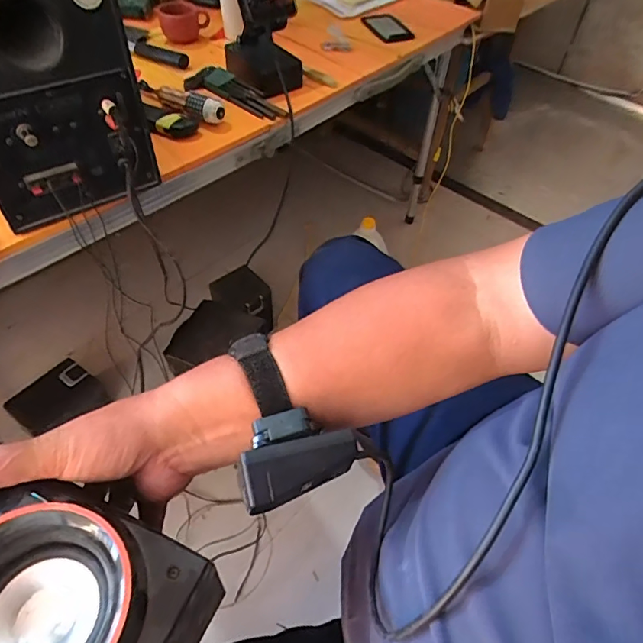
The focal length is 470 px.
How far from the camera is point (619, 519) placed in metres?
0.173

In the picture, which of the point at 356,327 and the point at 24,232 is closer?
the point at 356,327

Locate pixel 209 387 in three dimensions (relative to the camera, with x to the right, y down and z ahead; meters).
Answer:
(-0.069, 0.041, 0.289)

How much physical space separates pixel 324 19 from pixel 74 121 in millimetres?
555

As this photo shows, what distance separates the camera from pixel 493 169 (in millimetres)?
1406

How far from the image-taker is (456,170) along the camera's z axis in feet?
4.762

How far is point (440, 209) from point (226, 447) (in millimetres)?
1196

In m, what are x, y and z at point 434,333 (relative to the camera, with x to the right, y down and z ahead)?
(0.070, 0.007, 0.287)

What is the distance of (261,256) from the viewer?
1.274 metres

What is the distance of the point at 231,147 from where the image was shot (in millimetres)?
623

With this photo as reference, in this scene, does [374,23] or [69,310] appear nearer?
[374,23]

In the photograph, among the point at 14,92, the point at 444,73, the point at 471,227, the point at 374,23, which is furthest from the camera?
the point at 471,227

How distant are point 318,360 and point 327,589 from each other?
622mm

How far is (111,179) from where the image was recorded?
503 mm

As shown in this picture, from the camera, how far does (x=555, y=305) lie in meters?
0.250

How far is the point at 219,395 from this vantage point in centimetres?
28.6

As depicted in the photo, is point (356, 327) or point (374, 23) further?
point (374, 23)

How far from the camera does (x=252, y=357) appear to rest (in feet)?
0.967

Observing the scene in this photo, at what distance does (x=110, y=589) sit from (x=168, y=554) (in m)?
0.031

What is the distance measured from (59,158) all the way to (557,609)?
524 millimetres

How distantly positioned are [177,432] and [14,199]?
32.9 cm

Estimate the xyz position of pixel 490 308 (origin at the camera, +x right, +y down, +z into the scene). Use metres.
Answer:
(0.101, -0.008, 0.279)

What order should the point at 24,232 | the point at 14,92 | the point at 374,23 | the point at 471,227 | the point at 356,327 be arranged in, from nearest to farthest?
the point at 356,327, the point at 14,92, the point at 24,232, the point at 374,23, the point at 471,227
